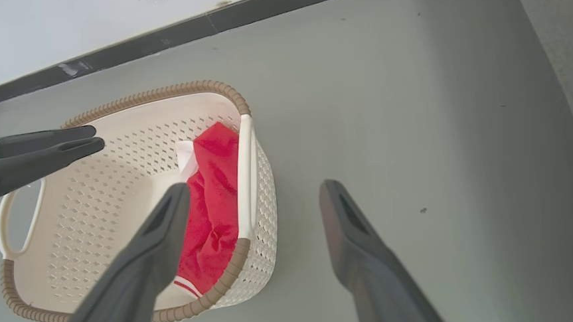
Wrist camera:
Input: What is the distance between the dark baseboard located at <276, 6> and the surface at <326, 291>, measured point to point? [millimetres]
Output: Roughly 440 mm
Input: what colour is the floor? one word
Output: grey
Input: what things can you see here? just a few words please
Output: laundry basket, cloth, gripper fingers, floor, baseboard
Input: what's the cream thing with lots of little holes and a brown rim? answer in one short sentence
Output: it's a plastic laundry basket.
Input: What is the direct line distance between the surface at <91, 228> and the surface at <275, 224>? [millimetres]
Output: Roughly 253 mm
